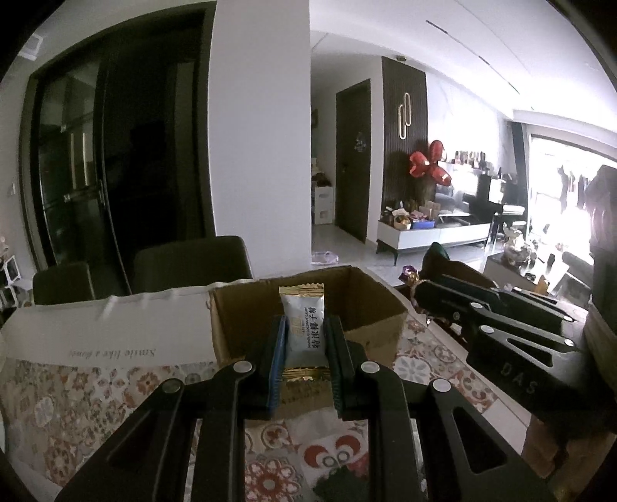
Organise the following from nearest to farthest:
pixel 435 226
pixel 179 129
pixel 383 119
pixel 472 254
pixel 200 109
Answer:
1. pixel 200 109
2. pixel 179 129
3. pixel 383 119
4. pixel 435 226
5. pixel 472 254

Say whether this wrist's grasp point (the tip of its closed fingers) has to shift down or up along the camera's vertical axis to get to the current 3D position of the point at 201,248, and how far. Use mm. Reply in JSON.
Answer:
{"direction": "up", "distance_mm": 77}

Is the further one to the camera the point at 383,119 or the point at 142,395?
the point at 383,119

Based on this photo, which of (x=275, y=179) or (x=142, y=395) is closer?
(x=142, y=395)

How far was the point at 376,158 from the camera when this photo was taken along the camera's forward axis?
242.3 centimetres

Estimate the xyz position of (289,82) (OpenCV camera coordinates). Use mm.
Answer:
(-94, -1045, 1084)

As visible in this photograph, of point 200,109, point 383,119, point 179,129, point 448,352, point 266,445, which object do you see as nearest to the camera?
point 266,445

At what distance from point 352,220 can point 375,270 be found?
3.733ft

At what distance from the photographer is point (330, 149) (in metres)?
3.467

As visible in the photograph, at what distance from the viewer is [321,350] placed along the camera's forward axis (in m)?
0.105

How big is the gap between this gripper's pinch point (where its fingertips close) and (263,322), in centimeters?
25.1

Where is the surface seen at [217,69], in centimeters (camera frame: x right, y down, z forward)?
(-48.6, -106.3, 91.9)

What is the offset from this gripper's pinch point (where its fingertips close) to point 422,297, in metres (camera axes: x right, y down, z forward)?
(0.076, -0.012, 0.010)

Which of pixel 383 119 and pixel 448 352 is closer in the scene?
pixel 448 352

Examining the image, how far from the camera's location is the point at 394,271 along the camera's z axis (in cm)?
227.6

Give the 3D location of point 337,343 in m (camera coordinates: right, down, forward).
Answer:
(0.013, 0.033, 0.091)

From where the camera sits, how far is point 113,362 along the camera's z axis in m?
0.335

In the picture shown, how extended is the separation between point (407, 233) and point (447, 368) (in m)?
2.095

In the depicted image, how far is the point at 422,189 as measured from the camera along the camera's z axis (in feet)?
7.964

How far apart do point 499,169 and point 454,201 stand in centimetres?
145.6

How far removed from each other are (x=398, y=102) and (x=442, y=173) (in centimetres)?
93.2

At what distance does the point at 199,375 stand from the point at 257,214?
113.0cm

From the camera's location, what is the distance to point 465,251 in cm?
273.4

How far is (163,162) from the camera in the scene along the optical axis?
3.951 feet

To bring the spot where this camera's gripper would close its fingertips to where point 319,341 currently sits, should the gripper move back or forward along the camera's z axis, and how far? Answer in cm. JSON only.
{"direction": "back", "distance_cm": 2.3}

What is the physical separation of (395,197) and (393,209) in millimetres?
154

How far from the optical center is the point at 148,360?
358 mm
